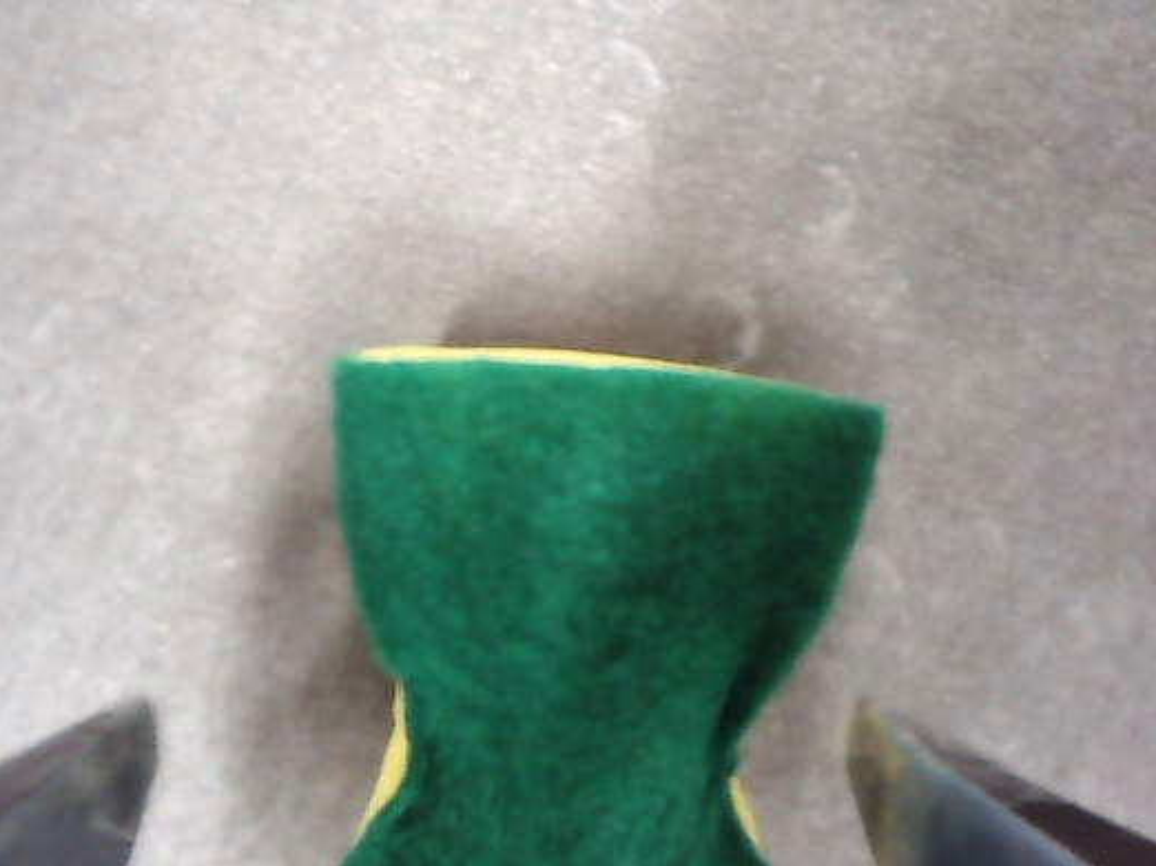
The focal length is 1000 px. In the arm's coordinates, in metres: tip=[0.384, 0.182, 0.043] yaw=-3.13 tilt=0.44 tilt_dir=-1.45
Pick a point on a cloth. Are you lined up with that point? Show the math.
Cloth: pixel (590, 663)
Where the gripper would land: (515, 768)
Gap right in the image ≈ 0.009 m
Gap up in the image ≈ 0.014 m
Image right, in the arm's axes = (cos(yaw), sin(yaw)) = (cos(-3.13), sin(-3.13)) = (-1.000, -0.012)
Image up, in the arm's axes = (-sin(yaw), cos(yaw)) = (0.012, -1.000)
Move = gap right × image right + gap up × image up = 0.009 × (-1.000, -0.012) + 0.014 × (0.012, -1.000) = (-0.009, -0.014) m
Target = tip + move = (0.384, 0.182) + (-0.009, -0.014) = (0.375, 0.168) m
Distance to move = √((-0.009)² + (-0.014)²) = 0.017 m
Lined up (within 0.02 m)? 0.017 < 0.02, so yes
